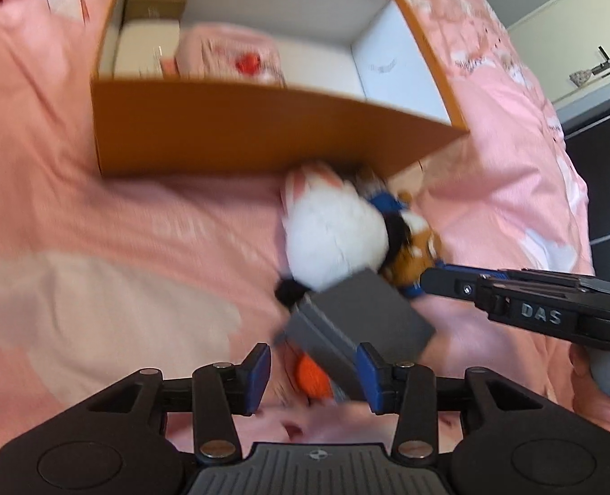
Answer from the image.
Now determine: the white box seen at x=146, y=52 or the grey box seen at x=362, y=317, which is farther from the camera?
the white box
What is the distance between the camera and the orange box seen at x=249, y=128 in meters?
0.214 m
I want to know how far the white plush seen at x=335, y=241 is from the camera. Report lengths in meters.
0.241 m
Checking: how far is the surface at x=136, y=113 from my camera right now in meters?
0.166 m
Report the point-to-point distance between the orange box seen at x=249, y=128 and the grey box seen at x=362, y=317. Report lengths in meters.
0.142 m
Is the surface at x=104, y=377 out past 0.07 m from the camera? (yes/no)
yes
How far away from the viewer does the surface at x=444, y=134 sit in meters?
0.269 m
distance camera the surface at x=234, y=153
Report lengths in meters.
0.242 m
